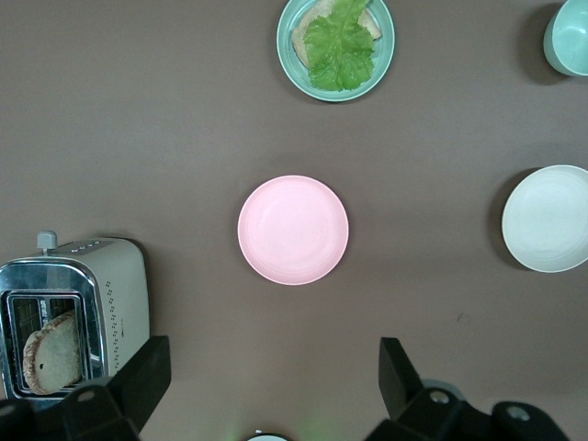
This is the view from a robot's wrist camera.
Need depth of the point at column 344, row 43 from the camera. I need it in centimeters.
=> I'd say 59.2 cm.
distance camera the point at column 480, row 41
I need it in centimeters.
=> Its depth is about 62.7 cm.
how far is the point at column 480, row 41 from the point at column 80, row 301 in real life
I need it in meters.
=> That's roughly 0.782 m.
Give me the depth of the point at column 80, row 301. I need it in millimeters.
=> 510 mm.
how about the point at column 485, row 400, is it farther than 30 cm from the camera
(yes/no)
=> Yes
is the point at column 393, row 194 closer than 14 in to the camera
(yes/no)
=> No
